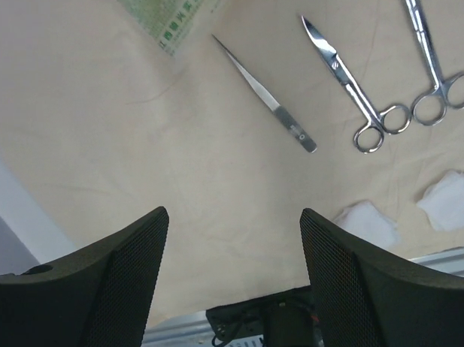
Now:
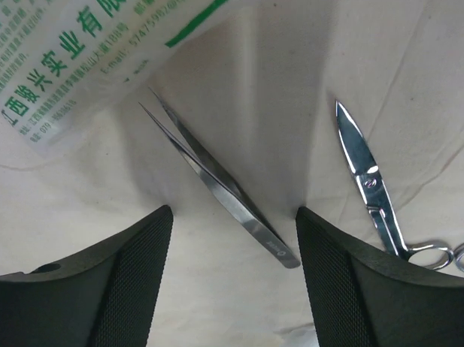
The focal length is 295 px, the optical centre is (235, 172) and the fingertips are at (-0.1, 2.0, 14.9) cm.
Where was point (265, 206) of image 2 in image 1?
[284, 96]
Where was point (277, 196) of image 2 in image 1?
[288, 87]
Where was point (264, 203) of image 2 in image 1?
[282, 95]
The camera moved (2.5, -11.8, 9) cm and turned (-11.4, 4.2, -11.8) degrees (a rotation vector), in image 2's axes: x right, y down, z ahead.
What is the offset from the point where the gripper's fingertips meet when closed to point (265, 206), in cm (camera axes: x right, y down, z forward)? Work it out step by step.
Same point in image 1: (284, 96)
Lens distortion: small
With the camera's turn undone = (284, 96) rotated by (11.4, -4.2, 11.8) degrees = (286, 41)
Disparity in y = 41 - 206 = -165 px
Pixels from centre = 41 - 172 = -131 px
Depth = (focal length * move down - pixels from centre * move ahead) / disparity = (295 * (-11.8) - (-131) * 9) / (-165) = (-3481 - (-1179)) / (-165) = -2302 / (-165) = 14.0 cm
Right of the camera = (x - centre x) * depth / focal length = (265 - 235) * 14.0 / 295 = 1.4 cm
Down from the camera = (y - centre y) * depth / focal length = (206 - 172) * 14.0 / 295 = 1.6 cm
Offset = (right, down, depth) - fingertips = (1.4, 1.6, 14.0) - (-0.1, 2.0, 14.9) = (1.5, -0.4, -0.9) cm
Between the fingers? maybe
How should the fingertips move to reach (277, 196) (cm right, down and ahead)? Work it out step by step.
Same point in image 1: (288, 87)
Lens distortion: small
With the camera's turn undone = (288, 87) rotated by (11.4, -4.2, 11.8) degrees = (293, 32)
Disparity in y = 32 - 196 = -164 px
Pixels from centre = 32 - 172 = -140 px
Depth = (focal length * move down - pixels from centre * move ahead) / disparity = (295 * (-11.8) - (-140) * 9) / (-164) = (-3481 - (-1260)) / (-164) = -2221 / (-164) = 13.5 cm
Right of the camera = (x - centre x) * depth / focal length = (277 - 235) * 13.5 / 295 = 1.9 cm
Down from the camera = (y - centre y) * depth / focal length = (196 - 172) * 13.5 / 295 = 1.1 cm
Offset = (right, down, depth) - fingertips = (1.9, 1.1, 13.5) - (-0.1, 2.0, 14.9) = (2.0, -0.9, -1.4) cm
Between the fingers? maybe
